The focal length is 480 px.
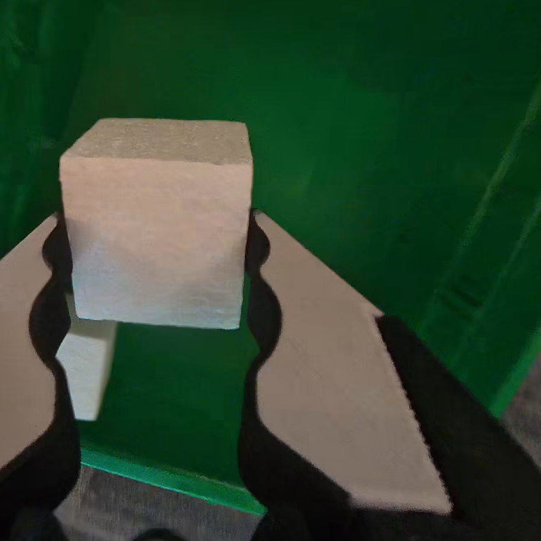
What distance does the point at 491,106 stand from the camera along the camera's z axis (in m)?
0.234

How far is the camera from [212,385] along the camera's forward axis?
0.292 metres

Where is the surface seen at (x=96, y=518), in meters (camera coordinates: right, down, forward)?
(-0.500, 0.706, 1.281)

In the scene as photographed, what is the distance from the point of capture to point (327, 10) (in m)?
0.237

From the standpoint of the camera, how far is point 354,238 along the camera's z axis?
0.276 m

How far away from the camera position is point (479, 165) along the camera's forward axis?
233mm

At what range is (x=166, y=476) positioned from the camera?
0.255 metres

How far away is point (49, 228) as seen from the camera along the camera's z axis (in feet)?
0.360

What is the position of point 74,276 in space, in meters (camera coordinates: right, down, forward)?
(-0.055, 0.002, 0.123)

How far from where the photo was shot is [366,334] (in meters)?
0.096

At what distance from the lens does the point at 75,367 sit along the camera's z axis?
0.225 m

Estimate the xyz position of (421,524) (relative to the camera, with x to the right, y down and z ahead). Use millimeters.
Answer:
(18, 32, 66)
